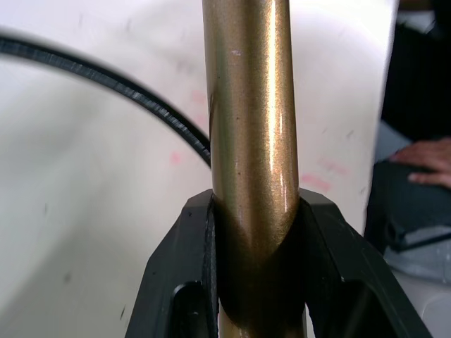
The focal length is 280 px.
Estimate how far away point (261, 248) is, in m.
0.073
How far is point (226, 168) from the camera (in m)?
0.079
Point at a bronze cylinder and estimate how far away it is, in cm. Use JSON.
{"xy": [246, 32], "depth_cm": 7.6}
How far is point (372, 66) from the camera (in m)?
0.281
